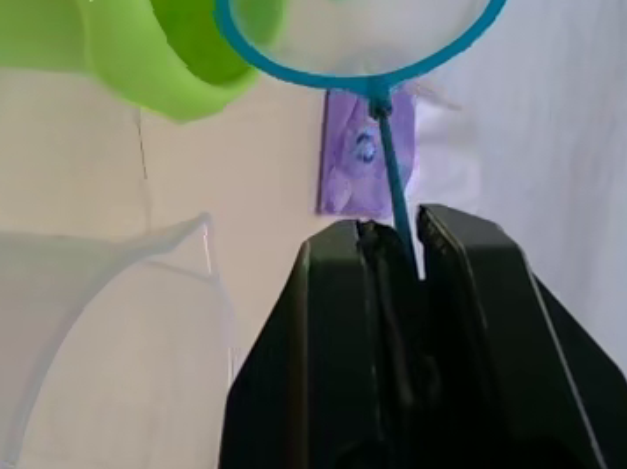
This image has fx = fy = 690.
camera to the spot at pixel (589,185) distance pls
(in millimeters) Approx. 678 millimeters.
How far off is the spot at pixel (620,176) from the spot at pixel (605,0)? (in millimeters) Approx. 166 millimeters.
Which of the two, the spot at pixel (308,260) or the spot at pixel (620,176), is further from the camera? The spot at pixel (620,176).
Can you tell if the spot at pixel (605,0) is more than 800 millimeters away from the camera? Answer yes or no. No.
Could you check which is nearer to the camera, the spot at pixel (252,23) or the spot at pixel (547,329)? The spot at pixel (547,329).
